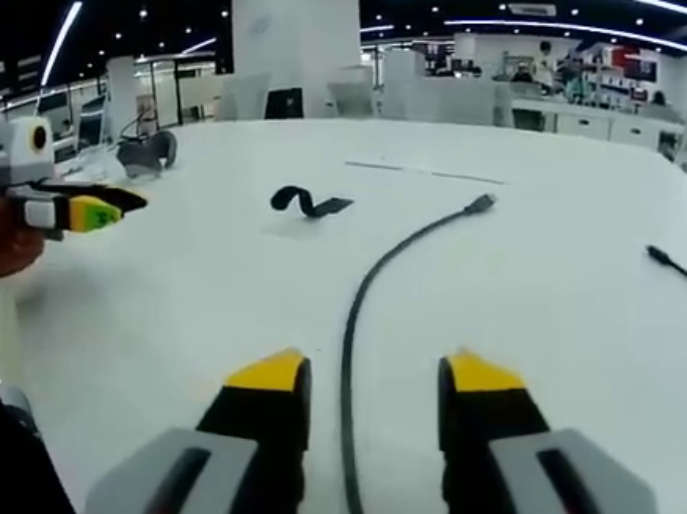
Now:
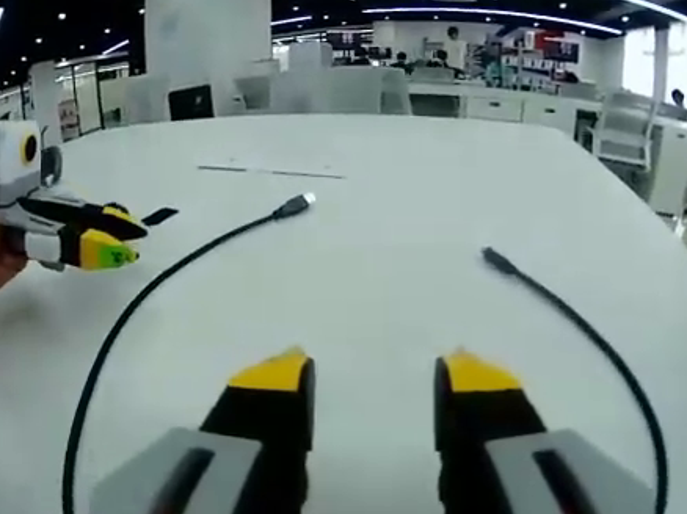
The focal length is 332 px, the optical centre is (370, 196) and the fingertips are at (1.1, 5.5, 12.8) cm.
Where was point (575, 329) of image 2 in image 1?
out of view
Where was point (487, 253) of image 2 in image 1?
[650, 250]
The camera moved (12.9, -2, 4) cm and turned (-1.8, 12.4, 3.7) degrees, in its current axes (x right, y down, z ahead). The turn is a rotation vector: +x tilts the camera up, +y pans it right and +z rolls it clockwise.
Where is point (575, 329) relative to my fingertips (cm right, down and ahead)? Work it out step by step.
Same point in image 1: out of view, so can't triangulate
Depth by eye ≈ 18.0 cm
Right of the camera ≈ 13.9 cm
Down from the camera ≈ 9.0 cm
Offset = (right, down, depth) - fingertips = (13.9, 9.0, 18.0) - (1.1, 5.5, 12.8) = (12.8, 3.5, 5.2) cm
Between the fingers? no
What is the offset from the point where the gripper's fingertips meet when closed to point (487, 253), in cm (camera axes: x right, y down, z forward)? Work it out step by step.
Same point in image 1: (650, 250)
Lens distortion: too large to triangulate
Depth by eye ≈ 26.3 cm
Right of the camera ≈ 9.8 cm
Down from the camera ≈ 4.7 cm
Offset = (right, down, depth) - fingertips = (9.8, 4.7, 26.3) - (1.1, 5.5, 12.8) = (8.7, -0.8, 13.5) cm
Between the fingers? no
